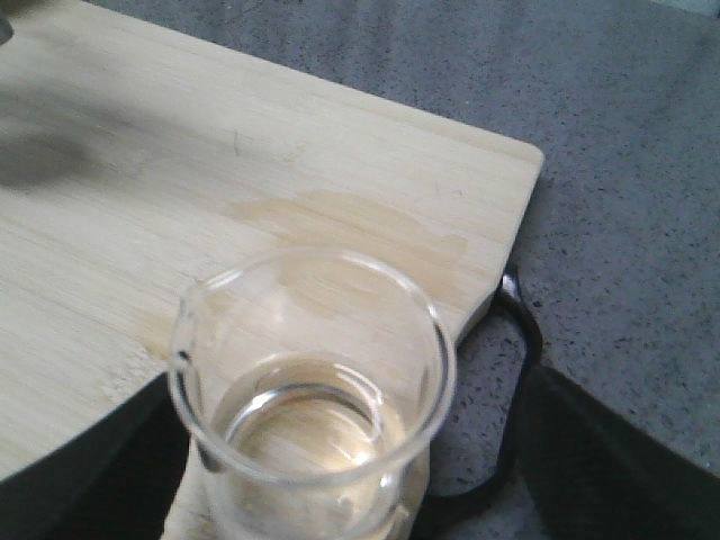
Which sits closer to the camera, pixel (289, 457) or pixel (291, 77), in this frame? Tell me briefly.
Should be pixel (289, 457).
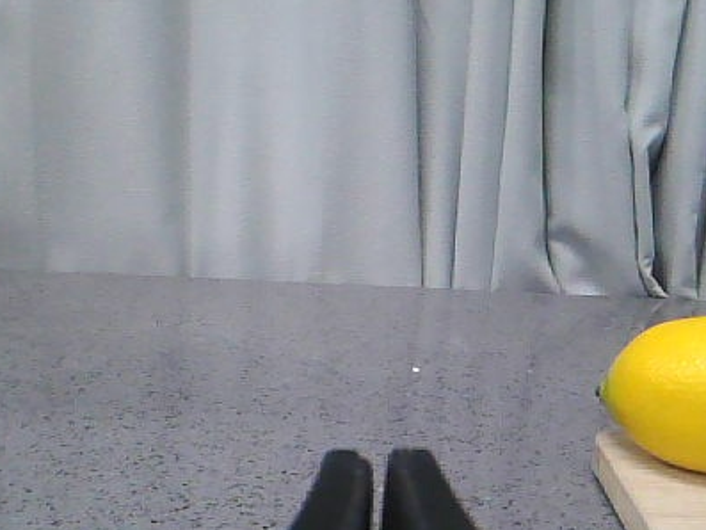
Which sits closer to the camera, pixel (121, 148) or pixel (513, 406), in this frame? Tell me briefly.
Should be pixel (513, 406).
